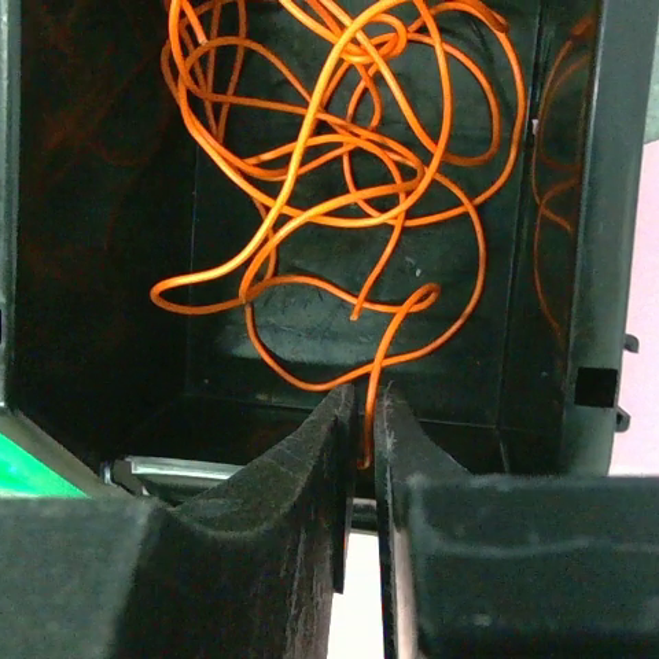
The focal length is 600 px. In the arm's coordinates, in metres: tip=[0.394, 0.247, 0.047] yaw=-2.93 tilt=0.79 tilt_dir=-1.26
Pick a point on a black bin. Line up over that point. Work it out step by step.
Black bin: pixel (110, 378)
Going straight down, the gripper lands at: (383, 378)
Offset right in the image ≈ -0.061 m
Offset up in the image ≈ 0.007 m
Image right, in the arm's axes = (cos(yaw), sin(yaw)) = (cos(-2.93), sin(-2.93)) = (-0.978, -0.210)
Image up, in the arm's axes = (-sin(yaw), cos(yaw)) = (0.210, -0.978)
Move = offset right × image right + offset up × image up = -0.061 × (-0.978, -0.210) + 0.007 × (0.210, -0.978) = (0.061, 0.006) m
Target = tip + move = (0.394, 0.247) + (0.061, 0.006) = (0.455, 0.253) m
Length of the move = √(0.061² + 0.006²) = 0.061 m
Already lined up (within 0.02 m)? 0.061 ≥ 0.02, so no
